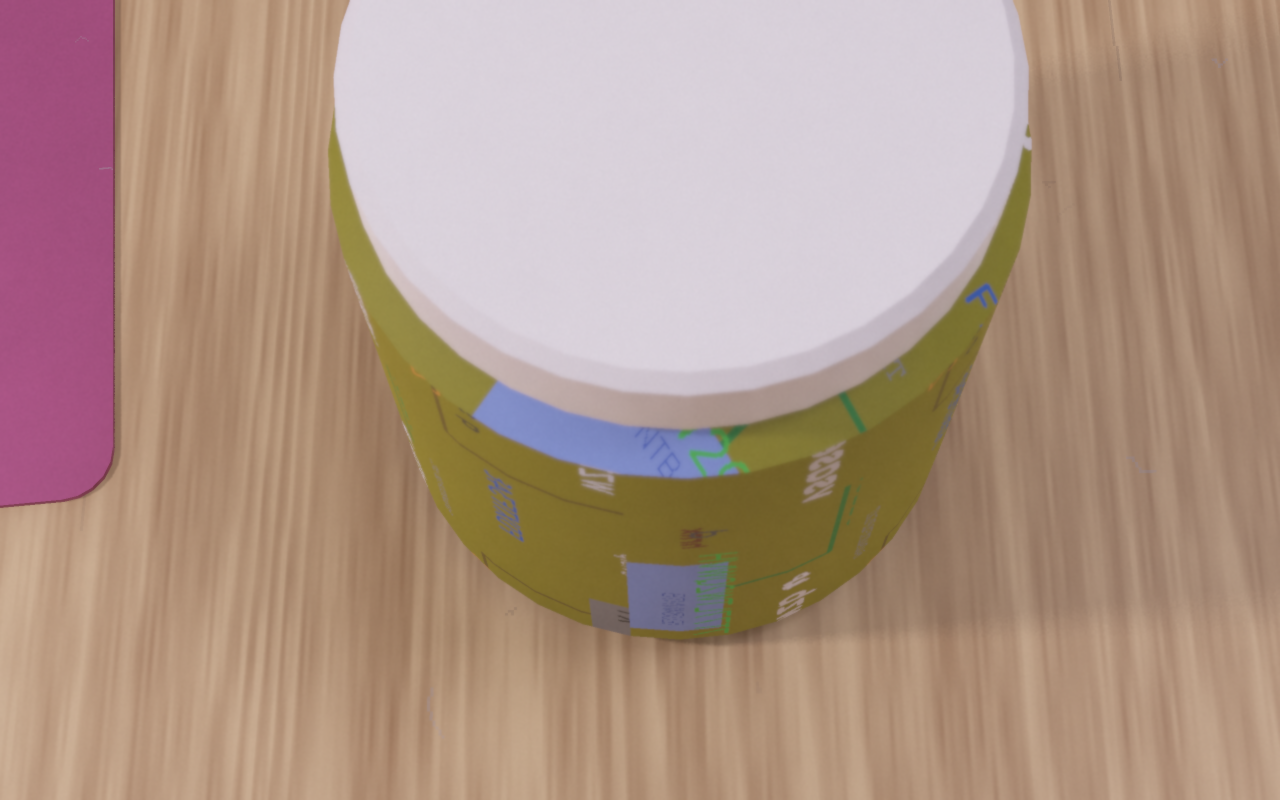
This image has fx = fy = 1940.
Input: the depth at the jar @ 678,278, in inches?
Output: 8.6 in
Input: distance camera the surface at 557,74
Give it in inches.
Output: 8.9 in
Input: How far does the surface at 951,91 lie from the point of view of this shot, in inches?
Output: 8.9 in
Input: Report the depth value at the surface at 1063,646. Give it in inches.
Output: 12.2 in
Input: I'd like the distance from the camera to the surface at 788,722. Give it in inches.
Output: 12.0 in
